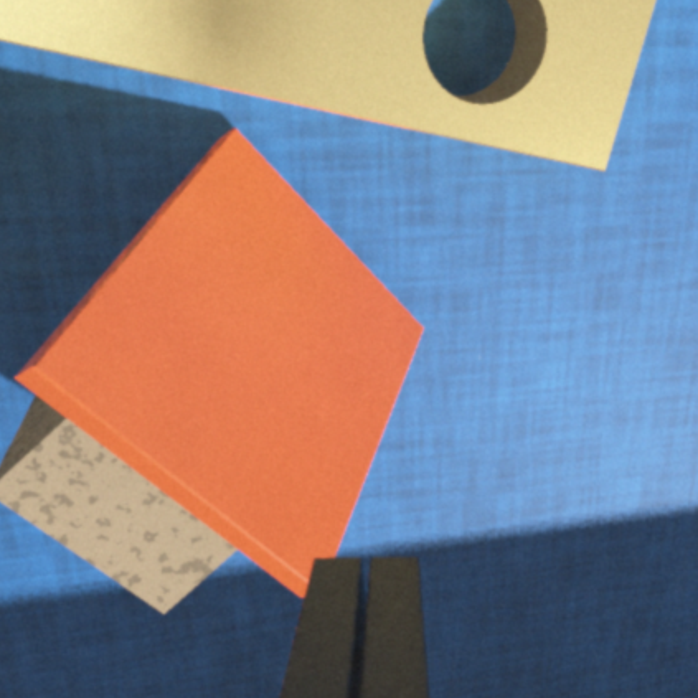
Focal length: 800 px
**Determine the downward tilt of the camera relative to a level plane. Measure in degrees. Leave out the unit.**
66

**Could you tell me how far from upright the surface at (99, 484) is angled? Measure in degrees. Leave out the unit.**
90

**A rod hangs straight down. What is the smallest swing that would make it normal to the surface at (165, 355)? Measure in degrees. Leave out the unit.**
53

